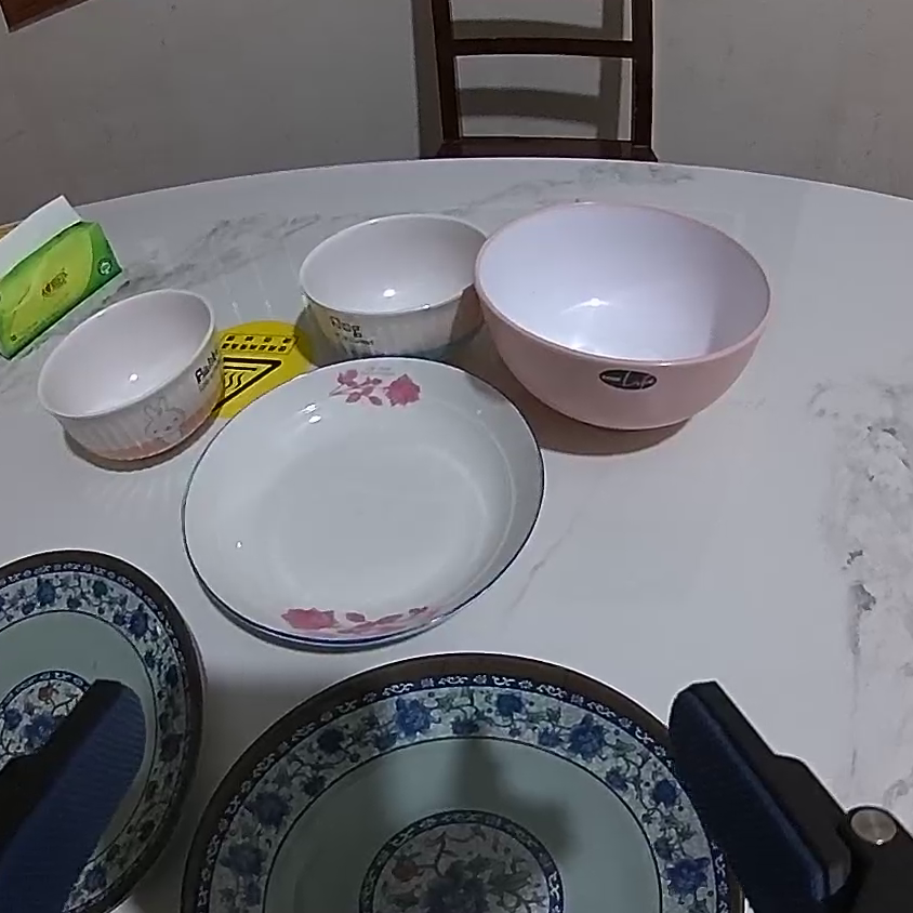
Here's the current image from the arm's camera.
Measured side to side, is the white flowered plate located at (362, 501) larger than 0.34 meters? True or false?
false

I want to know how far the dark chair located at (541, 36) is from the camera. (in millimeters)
929 millimeters

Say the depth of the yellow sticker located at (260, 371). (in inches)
16.5 inches

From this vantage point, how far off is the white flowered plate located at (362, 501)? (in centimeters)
33.8 centimeters

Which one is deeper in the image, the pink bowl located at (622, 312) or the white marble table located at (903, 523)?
the pink bowl

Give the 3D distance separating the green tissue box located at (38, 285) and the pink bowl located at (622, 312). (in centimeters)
45.8 centimeters

